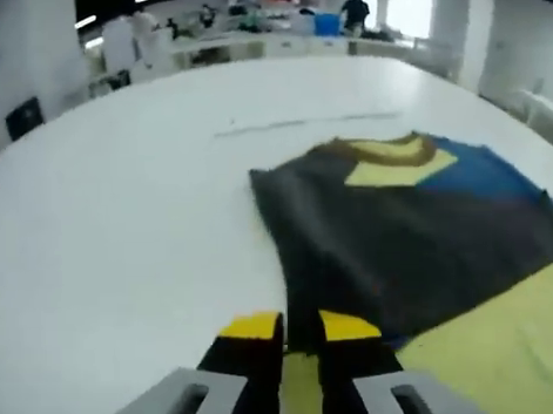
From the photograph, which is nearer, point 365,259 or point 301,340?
point 301,340

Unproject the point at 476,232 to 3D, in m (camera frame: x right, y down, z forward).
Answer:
(0.156, 0.020, 0.150)

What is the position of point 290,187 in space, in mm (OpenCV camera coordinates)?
(11, -16, 202)

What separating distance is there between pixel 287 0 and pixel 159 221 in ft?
20.407

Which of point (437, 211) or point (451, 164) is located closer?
point (437, 211)

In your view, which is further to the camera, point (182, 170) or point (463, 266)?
point (182, 170)

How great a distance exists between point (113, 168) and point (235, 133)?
16.4cm

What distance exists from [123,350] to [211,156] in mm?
202

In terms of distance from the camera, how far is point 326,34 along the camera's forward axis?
194.7 cm

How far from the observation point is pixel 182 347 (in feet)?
0.373

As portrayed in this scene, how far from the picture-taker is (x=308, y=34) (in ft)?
6.900

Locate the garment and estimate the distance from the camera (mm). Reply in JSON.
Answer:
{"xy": [417, 237], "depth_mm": 153}

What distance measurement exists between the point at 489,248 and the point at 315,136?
0.215 m

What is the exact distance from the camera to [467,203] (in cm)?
17.4

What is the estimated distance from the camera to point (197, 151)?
0.267 meters

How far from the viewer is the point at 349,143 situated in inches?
9.87

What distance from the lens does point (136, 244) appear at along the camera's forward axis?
17.1 cm

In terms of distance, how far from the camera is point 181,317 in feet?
0.420
